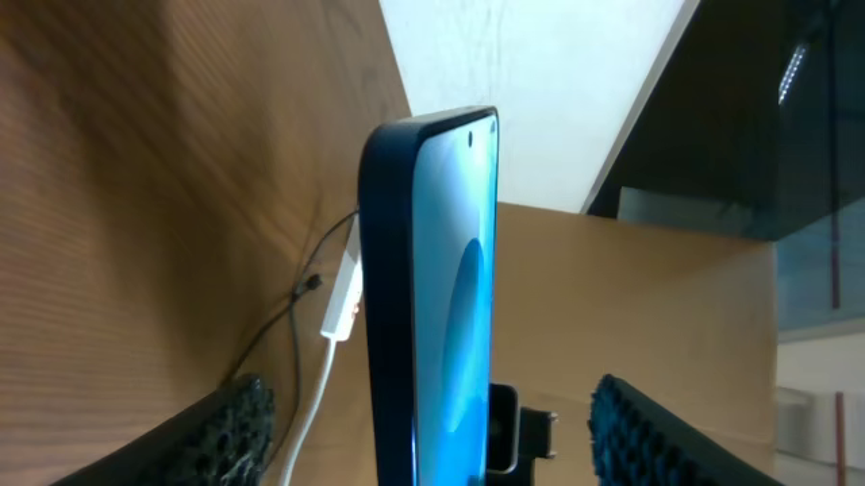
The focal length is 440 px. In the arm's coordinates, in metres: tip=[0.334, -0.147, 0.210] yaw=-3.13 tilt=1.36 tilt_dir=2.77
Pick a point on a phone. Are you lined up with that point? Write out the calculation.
Phone: at (427, 184)
Going straight down, the gripper lands: left of the image
Gap right in the image ≈ 0.010 m
Gap up in the image ≈ 0.052 m
Image right, in the arm's axes = (cos(yaw), sin(yaw)) = (cos(-3.13), sin(-3.13)) = (-1.000, -0.012)
Image up, in the arm's axes = (-sin(yaw), cos(yaw)) = (0.012, -1.000)
Move = gap right × image right + gap up × image up = 0.010 × (-1.000, -0.012) + 0.052 × (0.012, -1.000) = (-0.009, -0.052) m
Target = tip + move = (0.334, -0.147) + (-0.009, -0.052) = (0.325, -0.199) m
Distance to move = √((-0.009)² + (-0.052)²) = 0.053 m
Lined up (within 0.02 m)? 0.053 ≥ 0.02, so no
